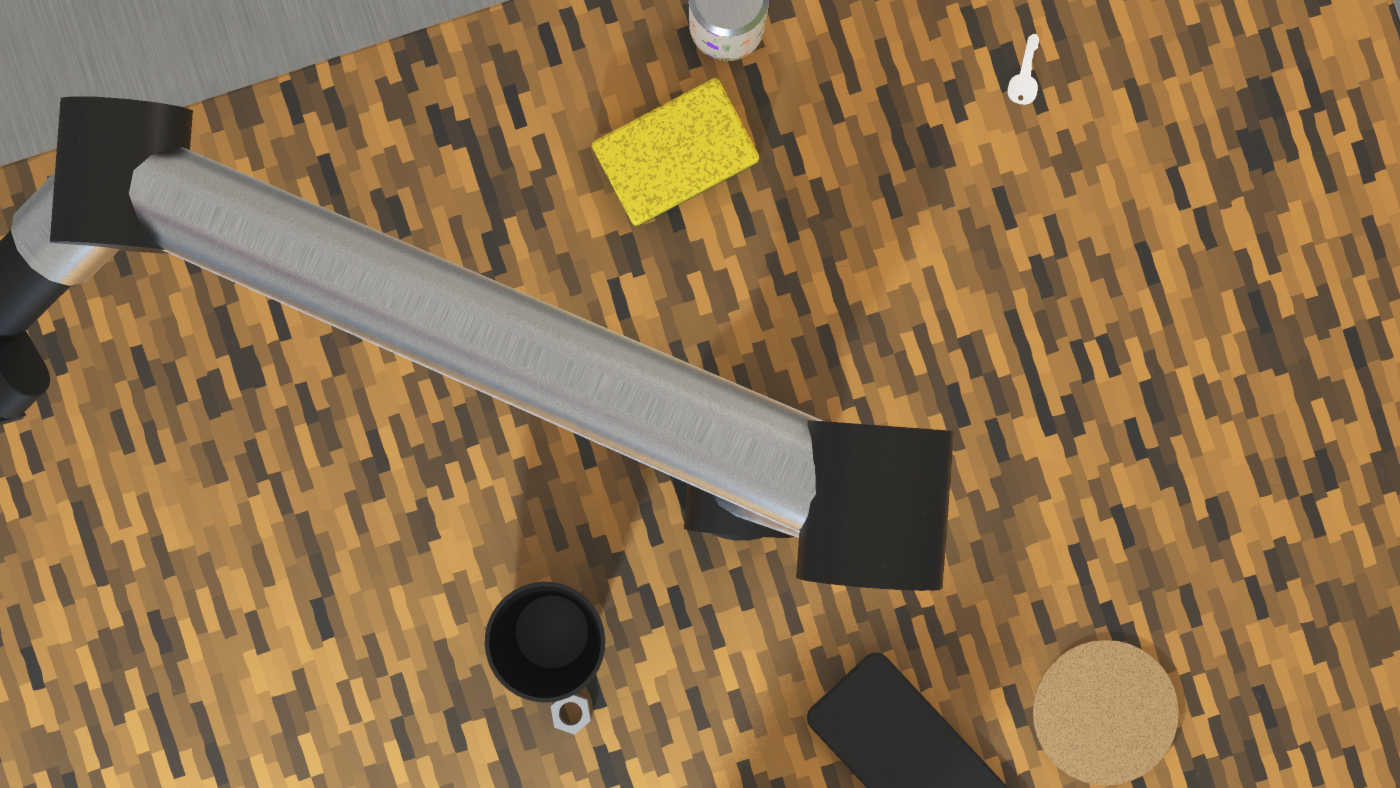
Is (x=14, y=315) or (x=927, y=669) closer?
(x=14, y=315)

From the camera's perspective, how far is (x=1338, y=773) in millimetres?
1879

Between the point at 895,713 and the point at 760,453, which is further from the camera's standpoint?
the point at 895,713

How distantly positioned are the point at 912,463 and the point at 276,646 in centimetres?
71.6

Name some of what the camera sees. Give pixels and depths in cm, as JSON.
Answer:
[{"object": "key", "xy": [1024, 78], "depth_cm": 187.9}, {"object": "coaster", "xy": [1105, 712], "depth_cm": 187.5}]

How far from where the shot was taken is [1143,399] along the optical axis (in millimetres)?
1881

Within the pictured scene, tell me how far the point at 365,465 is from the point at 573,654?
197mm

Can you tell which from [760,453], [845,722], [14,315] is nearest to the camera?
[760,453]

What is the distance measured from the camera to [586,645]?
1870 mm

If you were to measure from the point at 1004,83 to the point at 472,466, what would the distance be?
460 mm

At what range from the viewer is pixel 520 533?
6.168ft

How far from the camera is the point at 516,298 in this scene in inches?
54.74

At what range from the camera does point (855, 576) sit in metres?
1.301

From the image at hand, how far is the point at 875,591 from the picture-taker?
74.01 inches

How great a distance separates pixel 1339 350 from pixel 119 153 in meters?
0.883

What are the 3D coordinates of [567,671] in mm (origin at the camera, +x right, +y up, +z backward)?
(-92, -192, -1855)

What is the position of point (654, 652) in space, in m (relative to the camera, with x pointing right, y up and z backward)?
(-0.032, -0.181, -1.880)

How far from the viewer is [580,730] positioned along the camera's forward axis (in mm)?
1879
